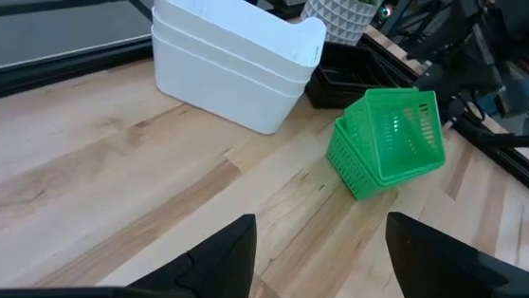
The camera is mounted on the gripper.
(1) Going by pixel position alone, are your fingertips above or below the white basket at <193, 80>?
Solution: Below.
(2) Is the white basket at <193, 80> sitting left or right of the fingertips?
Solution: Left.
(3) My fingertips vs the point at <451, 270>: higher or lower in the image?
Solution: Higher.
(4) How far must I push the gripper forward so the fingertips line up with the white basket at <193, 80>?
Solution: 302mm.
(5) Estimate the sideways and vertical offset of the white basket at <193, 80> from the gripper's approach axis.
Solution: Left: 135mm, up: 35mm.
